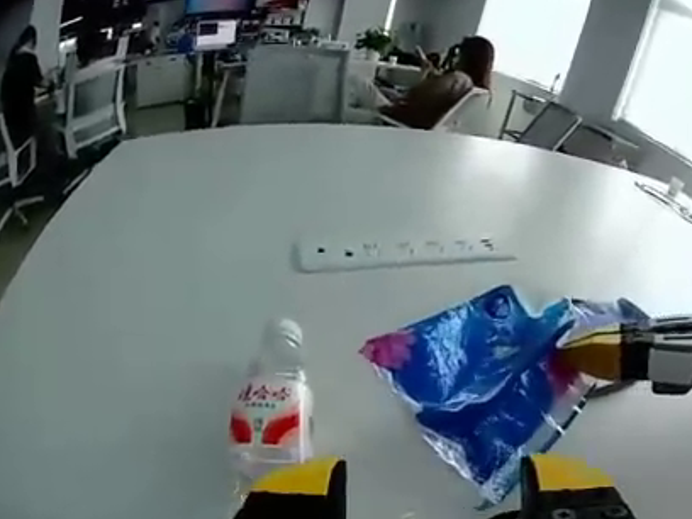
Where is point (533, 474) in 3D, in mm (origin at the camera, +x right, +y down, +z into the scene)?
(53, 63, 81)

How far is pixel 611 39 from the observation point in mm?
1907

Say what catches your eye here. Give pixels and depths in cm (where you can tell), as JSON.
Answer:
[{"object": "water bottle", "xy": [270, 404]}, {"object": "white power strip", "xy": [404, 251], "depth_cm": 44.6}, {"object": "worktop", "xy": [119, 323]}]

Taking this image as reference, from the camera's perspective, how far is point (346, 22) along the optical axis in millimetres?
4744

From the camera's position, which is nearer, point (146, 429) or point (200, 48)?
point (146, 429)

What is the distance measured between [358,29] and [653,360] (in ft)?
19.614

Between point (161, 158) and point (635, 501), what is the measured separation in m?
0.910

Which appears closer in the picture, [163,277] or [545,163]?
[163,277]

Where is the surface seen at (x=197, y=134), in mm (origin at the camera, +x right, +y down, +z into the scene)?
(-383, -311, 805)

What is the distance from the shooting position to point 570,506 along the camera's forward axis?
0.061m

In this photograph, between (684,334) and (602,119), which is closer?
(684,334)

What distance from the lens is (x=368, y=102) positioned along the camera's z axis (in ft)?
6.657

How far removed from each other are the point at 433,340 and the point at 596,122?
2997 mm

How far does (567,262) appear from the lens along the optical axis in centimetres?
47.0

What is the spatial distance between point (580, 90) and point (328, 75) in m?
2.285

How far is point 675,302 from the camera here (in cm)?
41.5

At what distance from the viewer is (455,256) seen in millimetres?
446

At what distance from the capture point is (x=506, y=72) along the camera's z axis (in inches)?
131.35
